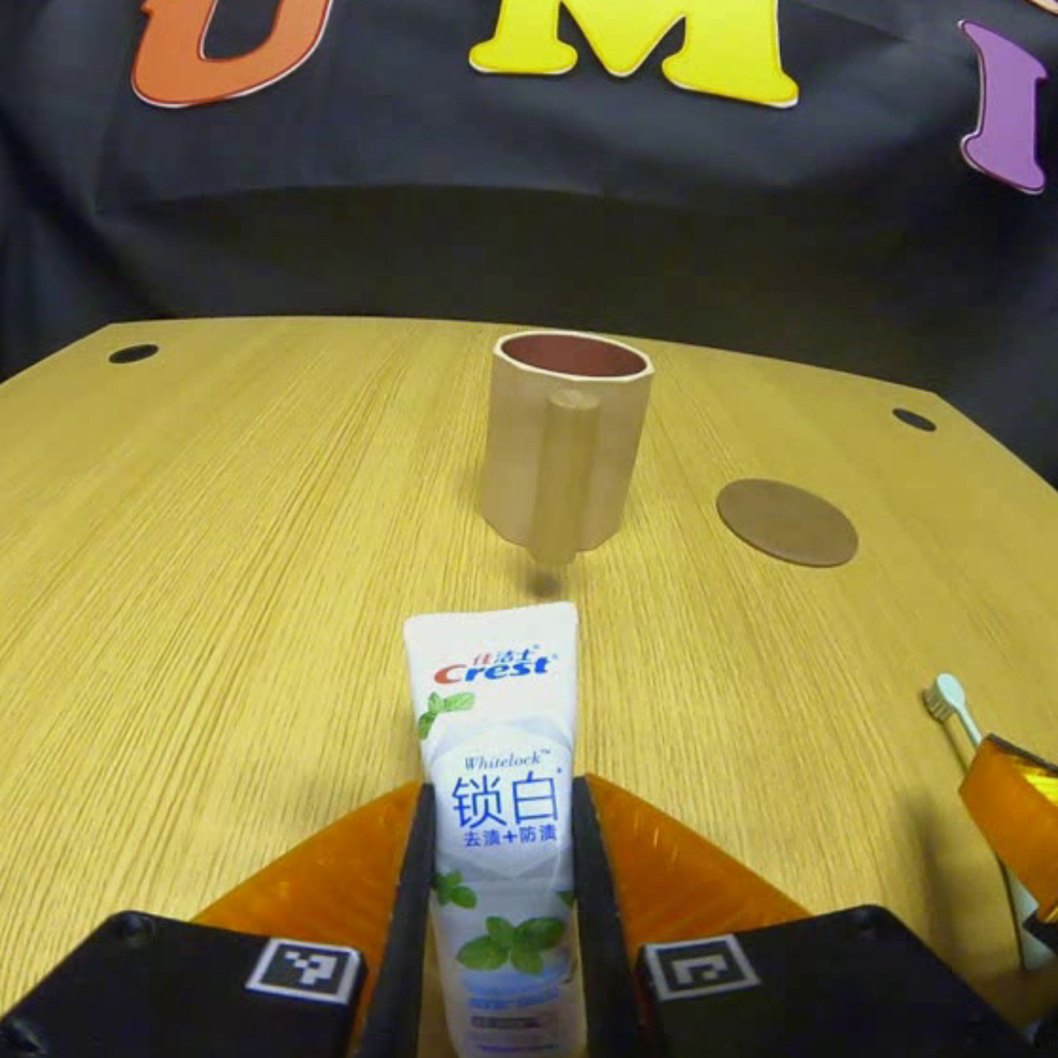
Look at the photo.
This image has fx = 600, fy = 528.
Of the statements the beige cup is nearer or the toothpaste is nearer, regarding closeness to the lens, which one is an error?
the beige cup is nearer

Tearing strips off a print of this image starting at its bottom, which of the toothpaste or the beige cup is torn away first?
the toothpaste

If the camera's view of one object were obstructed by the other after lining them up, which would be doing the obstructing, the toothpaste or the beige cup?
the toothpaste

